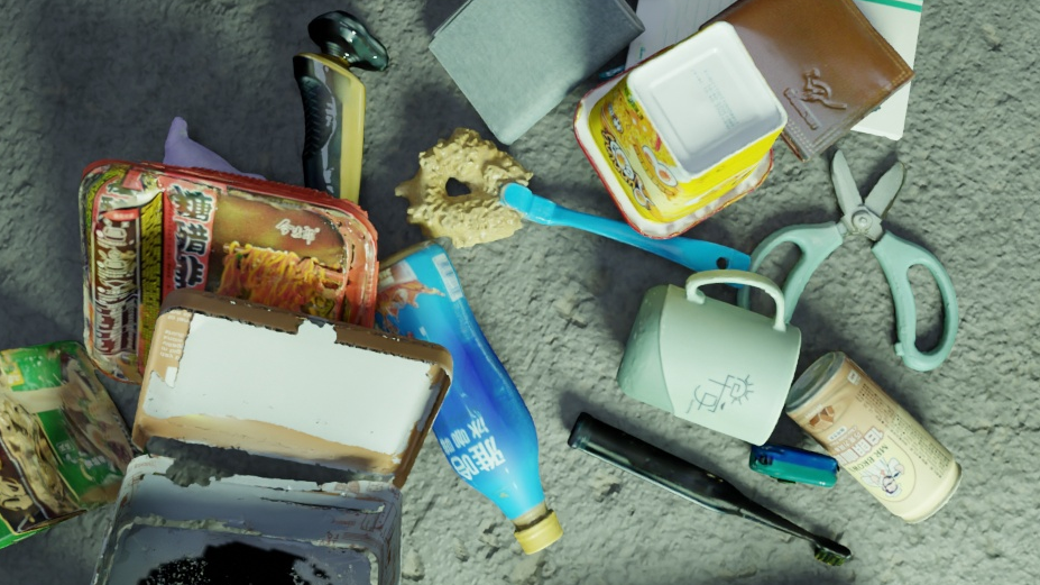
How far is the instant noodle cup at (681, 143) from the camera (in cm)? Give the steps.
Edge pixels: (603, 183), (767, 81)
Real size across the line of sight ≈ 12.4 cm
Apparent size = sqrt((767 - 603)^2 + (183 - 81)^2) = 193 px
Focal length ≈ 1030 px
Depth = focal length * real size / apparent size = 1030 * 12.4 / 193 = 66.2 cm
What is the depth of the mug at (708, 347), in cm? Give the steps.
Edge pixels: (636, 315), (794, 374)
Real size across the line of sight ≈ 11.3 cm
Apparent size = sqrt((794 - 636)^2 + (374 - 315)^2) = 169 px
Depth = focal length * real size / apparent size = 1030 * 11.3 / 169 = 68.9 cm
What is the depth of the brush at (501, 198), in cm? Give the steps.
Edge pixels: (446, 138), (742, 270)
Real size across the line of sight ≈ 22.7 cm
Apparent size = sqrt((742 - 446)^2 + (270 - 138)^2) = 324 px
Depth = focal length * real size / apparent size = 1030 * 22.7 / 324 = 72.2 cm
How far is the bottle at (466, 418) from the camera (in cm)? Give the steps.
Edge pixels: (395, 256), (545, 549)
Real size across the line of sight ≈ 22.3 cm
Apparent size = sqrt((545 - 395)^2 + (549 - 256)^2) = 329 px
Depth = focal length * real size / apparent size = 1030 * 22.3 / 329 = 69.8 cm
